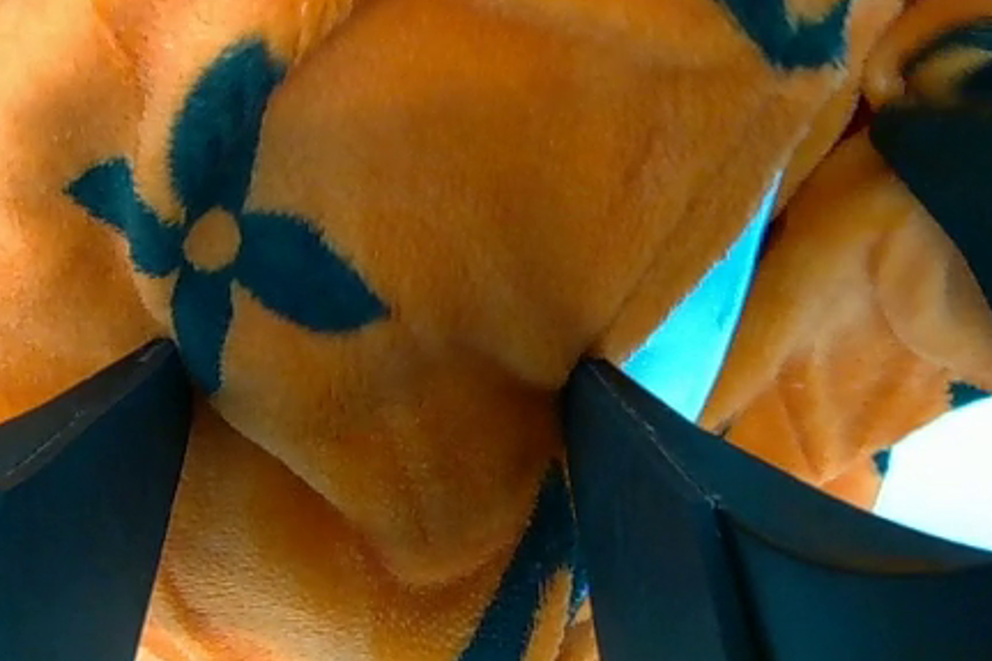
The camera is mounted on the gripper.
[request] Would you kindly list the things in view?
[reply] Fuzzy orange patterned fabric, black gripper jaws, bright background patches
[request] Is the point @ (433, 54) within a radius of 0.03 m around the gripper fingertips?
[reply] no
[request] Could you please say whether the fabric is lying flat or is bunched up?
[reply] The fabric is bunched up, with loose folds and creases.
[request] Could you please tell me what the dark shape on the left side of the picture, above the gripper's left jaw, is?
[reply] It is a dark teal flower-like design with four petals and an orange center.
